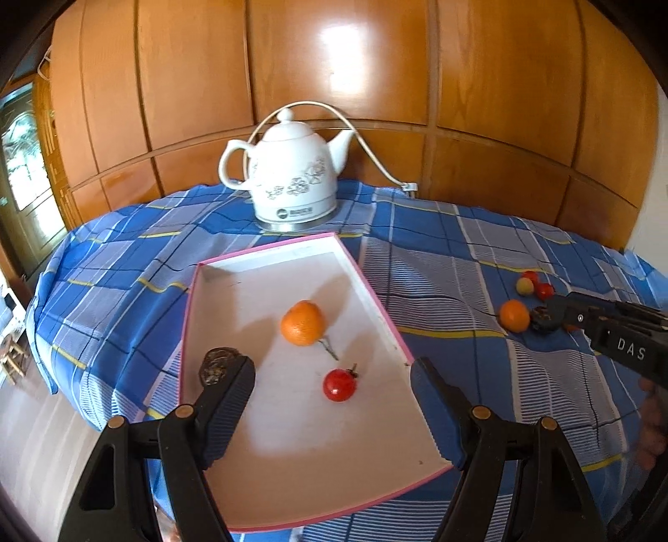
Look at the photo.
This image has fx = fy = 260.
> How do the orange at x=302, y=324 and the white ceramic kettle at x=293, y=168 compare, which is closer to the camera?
The orange.
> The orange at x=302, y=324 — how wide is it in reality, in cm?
Around 3.8 cm.
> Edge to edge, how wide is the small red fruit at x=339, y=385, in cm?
Around 2.5 cm.
